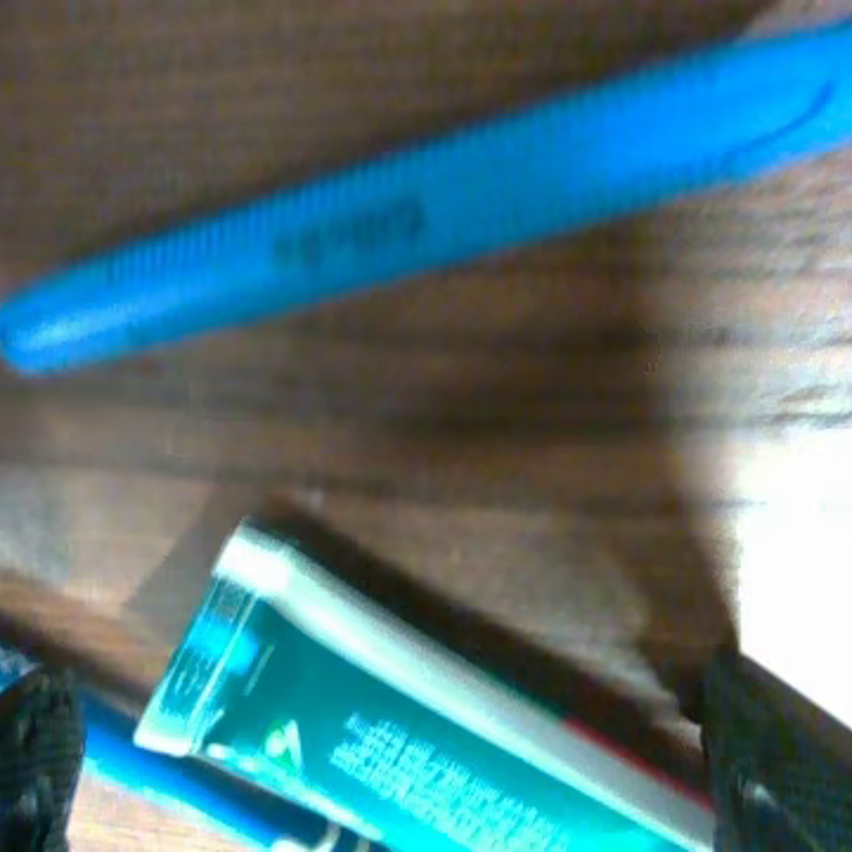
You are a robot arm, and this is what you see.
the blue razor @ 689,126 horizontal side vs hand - right
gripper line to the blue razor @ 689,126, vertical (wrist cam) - up: 67 mm
